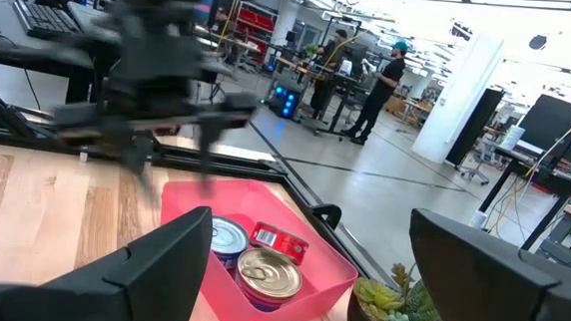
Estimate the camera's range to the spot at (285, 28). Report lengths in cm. About 523.5 centimeters.
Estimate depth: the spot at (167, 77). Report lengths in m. About 0.258 meters.
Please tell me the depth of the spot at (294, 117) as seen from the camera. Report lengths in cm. About 523.9 centimeters.
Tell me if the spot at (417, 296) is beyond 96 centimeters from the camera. No.
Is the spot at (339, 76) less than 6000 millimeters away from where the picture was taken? Yes.
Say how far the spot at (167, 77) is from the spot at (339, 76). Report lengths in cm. About 470.3 centimeters.
